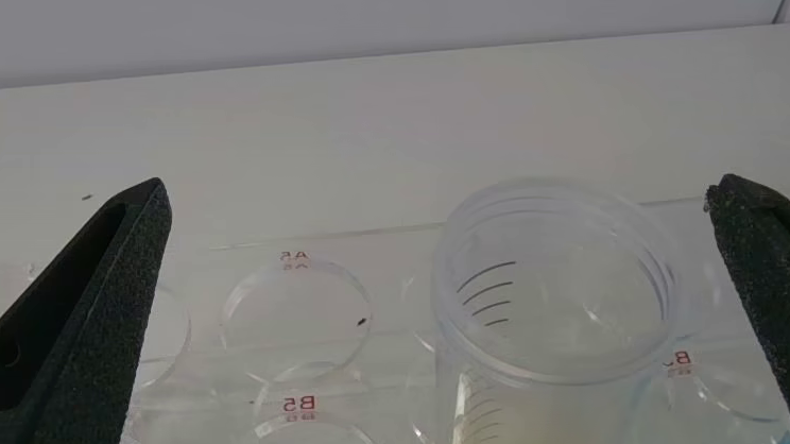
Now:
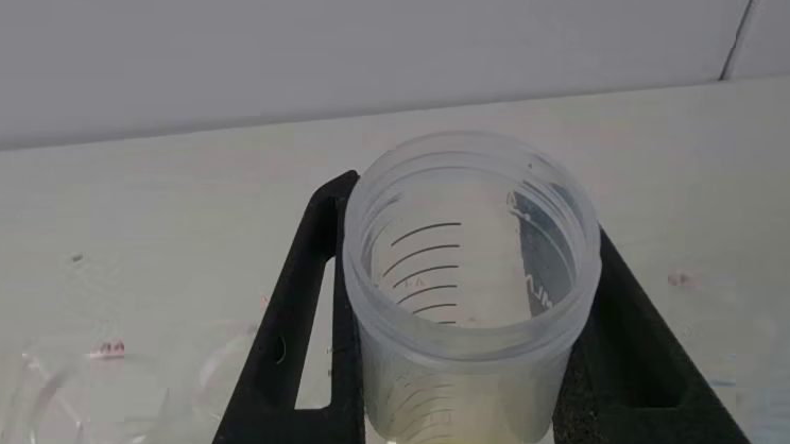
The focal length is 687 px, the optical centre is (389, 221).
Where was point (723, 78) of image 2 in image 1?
[777, 21]
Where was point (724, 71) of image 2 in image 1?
[778, 15]
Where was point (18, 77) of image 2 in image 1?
[28, 7]
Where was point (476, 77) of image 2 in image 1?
[513, 15]
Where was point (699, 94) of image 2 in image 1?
[751, 38]
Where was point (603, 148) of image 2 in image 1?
[650, 91]
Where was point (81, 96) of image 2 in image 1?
[94, 29]
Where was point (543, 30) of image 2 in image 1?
out of view
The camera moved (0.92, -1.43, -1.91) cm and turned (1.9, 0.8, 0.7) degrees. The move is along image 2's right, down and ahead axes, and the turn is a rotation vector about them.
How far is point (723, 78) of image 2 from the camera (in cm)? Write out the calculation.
In image 1: (777, 21)
Lens distortion: small
Corrected for the turn = (777, 21) rotated by (-1.9, -0.8, -0.7) degrees = (759, 42)
Parallax in x = 759 − 723 = 36 px
Pixels from centre = 759 − 389 = 370 px
Depth = (focal length × move right − pixels from centre × move ahead) ÷ parallax = (687 × 0.92 − 370 × (-1.91)) ÷ 36 = (632.04 − (-706.7)) ÷ 36 = 1338.74 ÷ 36 = 37.2 cm
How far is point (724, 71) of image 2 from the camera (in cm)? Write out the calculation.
In image 1: (778, 15)
Lens distortion: small
Corrected for the turn = (778, 15) rotated by (-1.9, -0.8, -0.7) degrees = (760, 36)
Parallax in x = 760 − 724 = 36 px
Pixels from centre = 760 − 389 = 371 px
Depth = (focal length × move right − pixels from centre × move ahead) ÷ parallax = (687 × 0.92 − 371 × (-1.91)) ÷ 36 = (632.04 − (-708.61)) ÷ 36 = 1340.65 ÷ 36 = 37.2 cm
